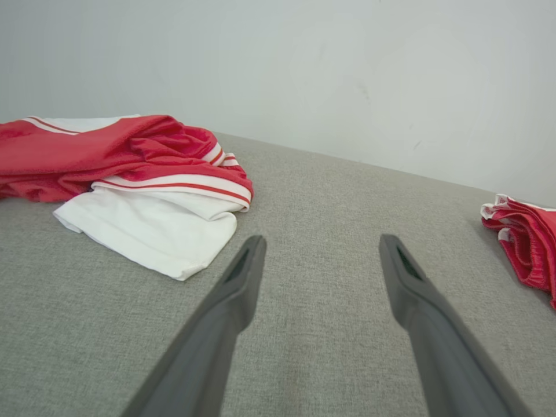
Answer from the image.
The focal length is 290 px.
(1) Give me the depth of the spot at pixel 317,131.
A. 0.415m
B. 0.272m
C. 0.633m
Solution: C
(2) how about the spot at pixel 141,296, is it farther than 0.4m from the camera
A. No
B. Yes
Solution: A
(3) how far apart the spot at pixel 296,172 and the spot at pixel 373,102
A. 0.072m
B. 0.350m
C. 0.159m
D. 0.033m
Solution: B
